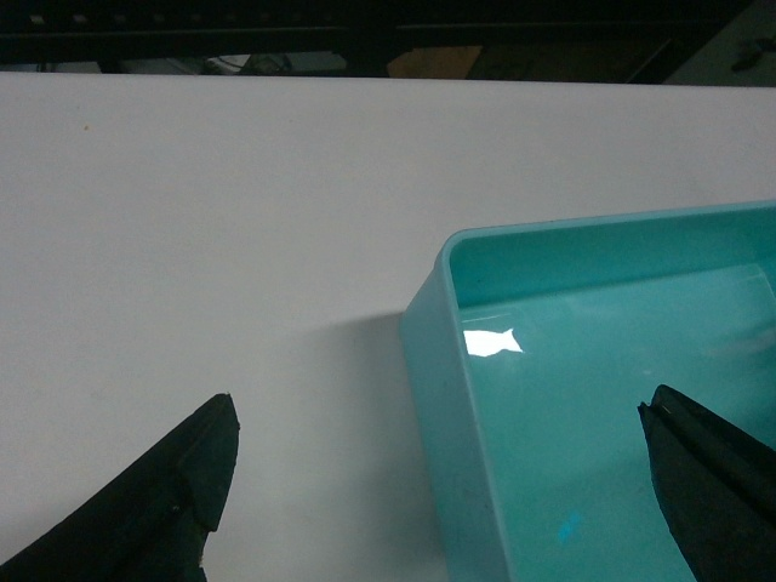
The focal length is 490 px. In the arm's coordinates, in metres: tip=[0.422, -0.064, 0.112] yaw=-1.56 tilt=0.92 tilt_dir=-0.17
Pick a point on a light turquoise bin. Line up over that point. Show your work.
Light turquoise bin: at (542, 327)
Going straight down, the gripper lands at: (342, 467)
Offset right in the picture ≈ 0.125 m
Offset up in the picture ≈ 0.083 m
Picture right, in the arm's axes = (cos(yaw), sin(yaw)) = (cos(-1.56), sin(-1.56)) = (0.011, -1.000)
Picture up, in the arm's axes = (-sin(yaw), cos(yaw)) = (1.000, 0.011)
Move = offset right × picture right + offset up × picture up = 0.125 × (0.011, -1.000) + 0.083 × (1.000, 0.011) = (0.084, -0.124) m
Target = tip + move = (0.422, -0.064) + (0.084, -0.124) = (0.506, -0.188) m
Distance to move = √(0.084² + (-0.124)²) = 0.150 m
Lined up to begin with (within 0.02 m)? 0.150 ≥ 0.02, so no
